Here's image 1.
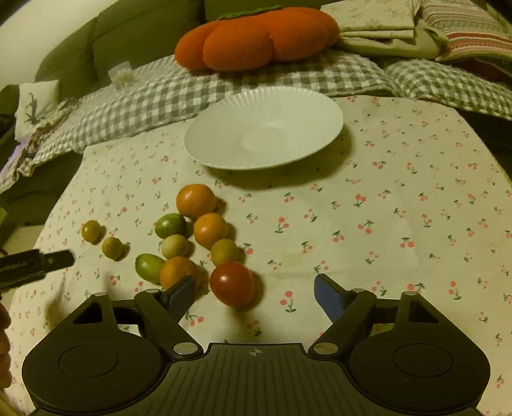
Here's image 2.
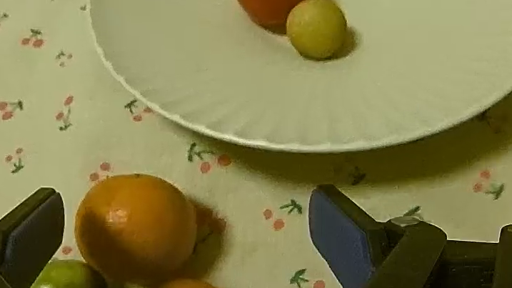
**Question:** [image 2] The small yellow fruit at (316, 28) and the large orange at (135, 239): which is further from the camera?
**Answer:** The small yellow fruit

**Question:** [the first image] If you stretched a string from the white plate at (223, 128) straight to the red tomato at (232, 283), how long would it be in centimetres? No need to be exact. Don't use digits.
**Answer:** Twenty-four centimetres

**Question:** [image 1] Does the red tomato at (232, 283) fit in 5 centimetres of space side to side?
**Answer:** Yes

